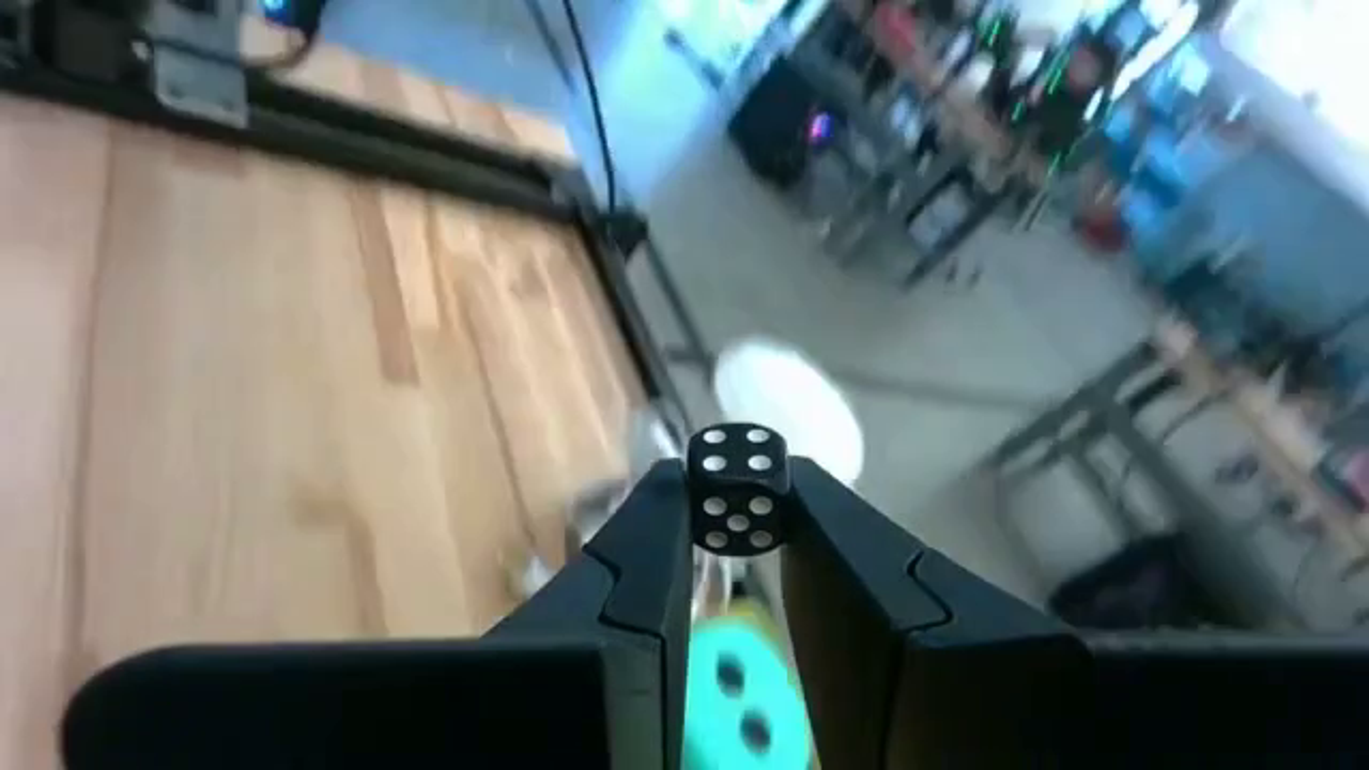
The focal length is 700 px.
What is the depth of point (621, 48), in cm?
392.6
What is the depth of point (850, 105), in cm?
370.4
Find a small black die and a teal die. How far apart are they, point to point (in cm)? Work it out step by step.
Small black die: pixel (736, 482), depth ≈ 9.7 cm
Teal die: pixel (736, 685), depth ≈ 34.3 cm
Offset across the image ≈ 13.6 cm
Depth offset = 34.3 - 9.7 = 24.6 cm
Distance = √(offset across the image² + depth offset²) = √(13.6² + 24.6²) = 28.1 cm
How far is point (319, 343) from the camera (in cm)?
42.8
